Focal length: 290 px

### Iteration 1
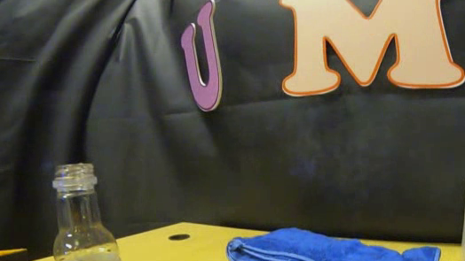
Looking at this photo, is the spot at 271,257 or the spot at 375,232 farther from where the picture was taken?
spot at 375,232

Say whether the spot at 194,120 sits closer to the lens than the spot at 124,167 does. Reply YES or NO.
YES.

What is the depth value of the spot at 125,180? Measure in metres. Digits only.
1.01


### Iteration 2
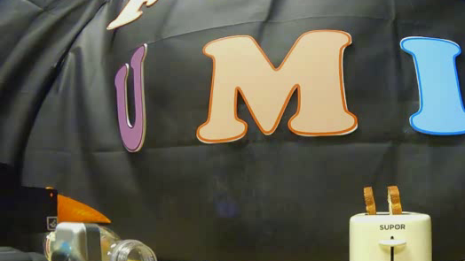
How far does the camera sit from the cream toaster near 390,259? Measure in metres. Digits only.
0.32

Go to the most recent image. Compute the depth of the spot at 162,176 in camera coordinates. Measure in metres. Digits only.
0.79


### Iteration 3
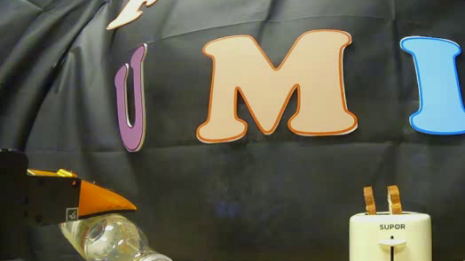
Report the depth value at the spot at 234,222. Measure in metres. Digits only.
0.70

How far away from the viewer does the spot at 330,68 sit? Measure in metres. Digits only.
0.70

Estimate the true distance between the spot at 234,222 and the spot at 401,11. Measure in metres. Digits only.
0.84

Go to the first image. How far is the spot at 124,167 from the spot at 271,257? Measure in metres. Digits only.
0.76


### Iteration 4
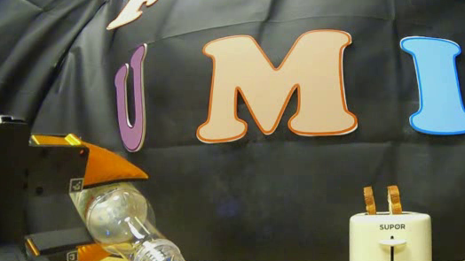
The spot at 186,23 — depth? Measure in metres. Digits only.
0.94

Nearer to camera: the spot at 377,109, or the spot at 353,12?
spot at 377,109

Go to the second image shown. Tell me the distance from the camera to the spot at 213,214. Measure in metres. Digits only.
0.72


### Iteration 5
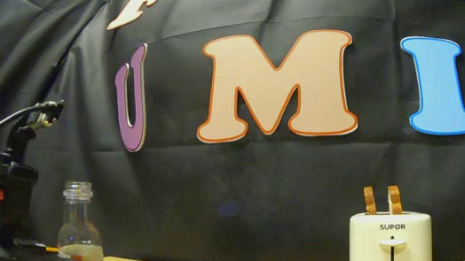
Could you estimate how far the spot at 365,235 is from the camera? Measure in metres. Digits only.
0.35

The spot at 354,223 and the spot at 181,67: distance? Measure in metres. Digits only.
0.71

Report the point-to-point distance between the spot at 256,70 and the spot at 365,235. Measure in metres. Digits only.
0.57

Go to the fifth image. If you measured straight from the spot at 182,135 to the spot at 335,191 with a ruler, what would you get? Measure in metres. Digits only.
0.44

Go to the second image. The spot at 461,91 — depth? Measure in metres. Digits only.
0.56

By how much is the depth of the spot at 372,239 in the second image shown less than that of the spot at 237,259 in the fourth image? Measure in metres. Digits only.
0.34

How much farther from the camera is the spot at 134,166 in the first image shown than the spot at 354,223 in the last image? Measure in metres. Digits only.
0.59

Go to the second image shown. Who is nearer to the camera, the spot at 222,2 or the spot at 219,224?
spot at 219,224

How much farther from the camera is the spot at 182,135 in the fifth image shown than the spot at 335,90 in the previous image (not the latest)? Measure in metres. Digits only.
0.11

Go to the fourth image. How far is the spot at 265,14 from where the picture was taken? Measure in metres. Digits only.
0.85

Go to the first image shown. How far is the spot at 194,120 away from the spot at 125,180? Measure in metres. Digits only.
0.41

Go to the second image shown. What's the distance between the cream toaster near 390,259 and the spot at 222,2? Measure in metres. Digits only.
0.99

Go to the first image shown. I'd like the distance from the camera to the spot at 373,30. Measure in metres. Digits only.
0.57

